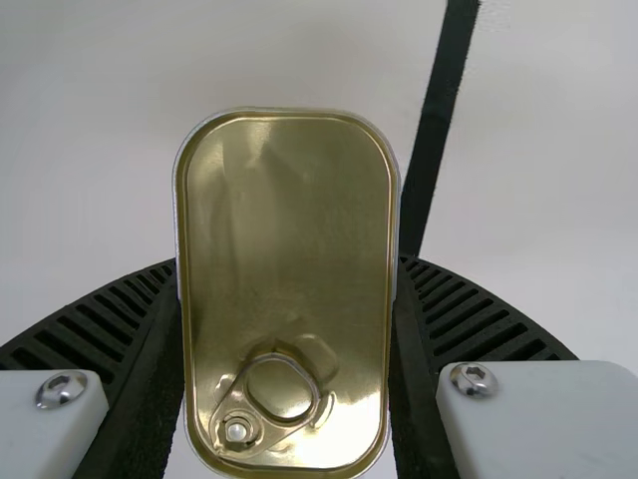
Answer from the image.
in the picture how much farther away point [9, 260] is than the tin seen at [283, 216]
around 0.133m
Compute the depth of point [409, 270] in camera coordinates.
around 0.109m
Give the 3D distance separating point [9, 260] and the tin seen at [283, 216].
around 0.218m
Point [225, 105] is how far from the camera?
around 0.229m
